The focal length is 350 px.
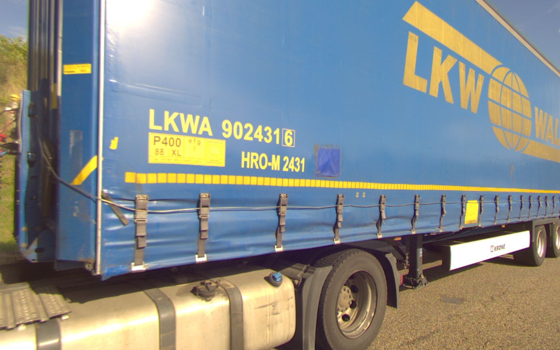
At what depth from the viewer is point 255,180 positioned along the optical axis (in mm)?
2354

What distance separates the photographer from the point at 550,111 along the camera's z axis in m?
7.01

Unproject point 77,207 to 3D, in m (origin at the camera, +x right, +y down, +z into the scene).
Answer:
(-1.02, 0.16, 1.81)

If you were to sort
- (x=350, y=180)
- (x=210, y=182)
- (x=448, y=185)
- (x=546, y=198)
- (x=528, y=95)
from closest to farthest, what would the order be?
(x=210, y=182)
(x=350, y=180)
(x=448, y=185)
(x=528, y=95)
(x=546, y=198)

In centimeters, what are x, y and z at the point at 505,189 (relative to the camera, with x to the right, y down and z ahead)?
(353, 21, 539)

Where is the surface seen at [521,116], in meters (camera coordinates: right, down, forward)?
(4.04, -0.94, 5.78)

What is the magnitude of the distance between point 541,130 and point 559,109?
52.7 inches

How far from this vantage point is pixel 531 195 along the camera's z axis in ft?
19.8

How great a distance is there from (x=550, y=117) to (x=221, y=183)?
7.57m

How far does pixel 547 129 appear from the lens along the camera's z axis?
675cm

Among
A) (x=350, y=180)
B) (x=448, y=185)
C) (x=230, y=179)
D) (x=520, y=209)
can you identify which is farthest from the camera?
(x=520, y=209)

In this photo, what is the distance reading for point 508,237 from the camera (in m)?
5.55

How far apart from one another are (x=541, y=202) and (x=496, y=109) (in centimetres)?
250

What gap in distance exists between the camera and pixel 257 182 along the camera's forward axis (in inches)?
92.1

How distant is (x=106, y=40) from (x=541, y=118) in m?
7.52

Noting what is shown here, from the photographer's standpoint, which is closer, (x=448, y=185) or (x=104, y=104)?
(x=104, y=104)

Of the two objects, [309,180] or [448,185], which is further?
[448,185]

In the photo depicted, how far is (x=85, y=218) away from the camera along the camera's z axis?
1.82 m

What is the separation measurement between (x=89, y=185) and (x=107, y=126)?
0.30 m

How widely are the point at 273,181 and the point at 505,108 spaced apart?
187 inches

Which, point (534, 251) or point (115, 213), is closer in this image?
point (115, 213)

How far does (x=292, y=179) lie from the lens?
2.50 metres

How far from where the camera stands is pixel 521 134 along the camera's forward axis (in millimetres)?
5818
